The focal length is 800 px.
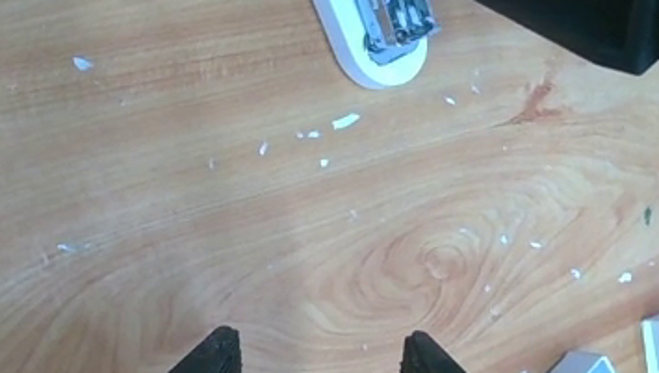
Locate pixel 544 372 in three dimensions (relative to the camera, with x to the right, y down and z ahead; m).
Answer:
(0.068, 0.059, 0.250)

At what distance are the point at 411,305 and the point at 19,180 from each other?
10.9 centimetres

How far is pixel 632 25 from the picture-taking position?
0.135m

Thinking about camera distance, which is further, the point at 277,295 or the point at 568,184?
the point at 568,184

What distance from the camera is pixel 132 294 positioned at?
0.177 meters

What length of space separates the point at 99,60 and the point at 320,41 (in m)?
0.060

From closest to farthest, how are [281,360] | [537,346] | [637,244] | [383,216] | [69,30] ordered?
[69,30] → [281,360] → [383,216] → [537,346] → [637,244]

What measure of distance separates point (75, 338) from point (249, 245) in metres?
0.047

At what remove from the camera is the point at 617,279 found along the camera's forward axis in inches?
10.77

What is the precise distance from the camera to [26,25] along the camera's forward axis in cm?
17.0

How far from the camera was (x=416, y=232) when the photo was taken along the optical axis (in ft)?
0.738

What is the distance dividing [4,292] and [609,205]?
0.647 ft

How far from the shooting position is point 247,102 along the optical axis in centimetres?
19.8

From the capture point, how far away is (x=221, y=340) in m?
0.138

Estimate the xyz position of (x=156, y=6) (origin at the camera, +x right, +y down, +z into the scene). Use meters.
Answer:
(-0.040, -0.041, 0.187)

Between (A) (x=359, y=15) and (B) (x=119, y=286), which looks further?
(A) (x=359, y=15)

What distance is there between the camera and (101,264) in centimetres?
17.4

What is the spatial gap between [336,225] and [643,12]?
100 millimetres

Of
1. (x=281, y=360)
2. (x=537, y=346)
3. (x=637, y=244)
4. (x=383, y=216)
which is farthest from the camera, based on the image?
(x=637, y=244)

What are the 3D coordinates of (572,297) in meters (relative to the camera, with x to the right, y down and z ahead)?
(0.079, 0.037, 0.260)

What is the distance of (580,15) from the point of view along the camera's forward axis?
0.149m

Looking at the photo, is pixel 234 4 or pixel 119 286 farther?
pixel 234 4

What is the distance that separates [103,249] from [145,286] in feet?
0.042
